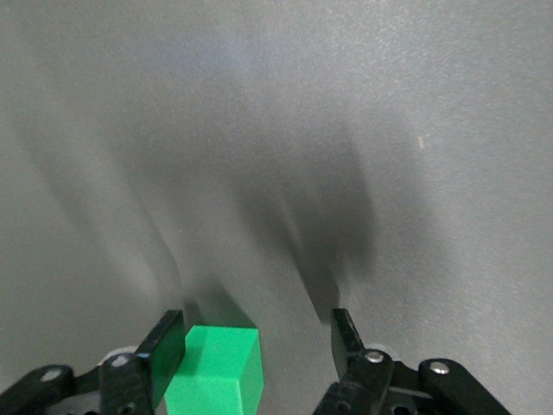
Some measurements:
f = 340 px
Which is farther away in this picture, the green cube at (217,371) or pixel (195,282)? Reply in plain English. Comparing pixel (195,282) and the green cube at (217,371), the more distant object is pixel (195,282).
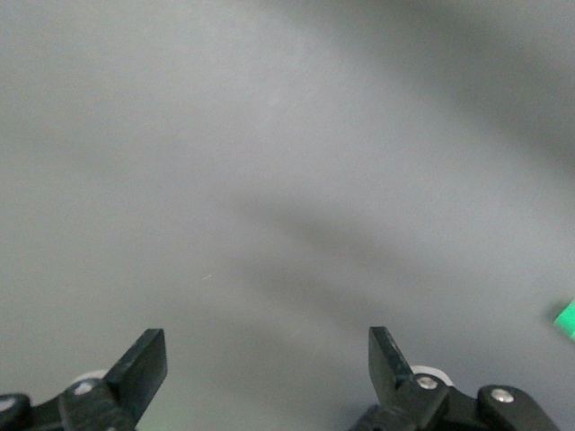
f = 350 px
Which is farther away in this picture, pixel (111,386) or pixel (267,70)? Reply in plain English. Comparing pixel (267,70) and pixel (111,386), the more distant object is pixel (267,70).
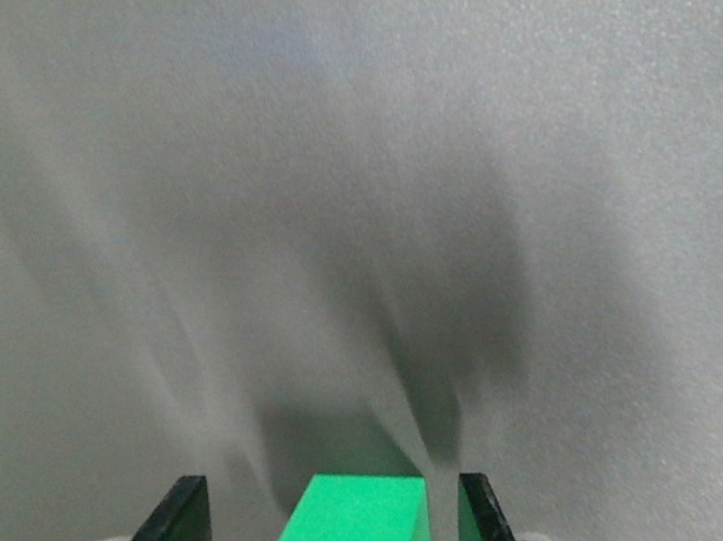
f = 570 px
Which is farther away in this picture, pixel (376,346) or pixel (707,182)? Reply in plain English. Comparing pixel (707,182) and pixel (376,346), the more distant object is pixel (376,346).
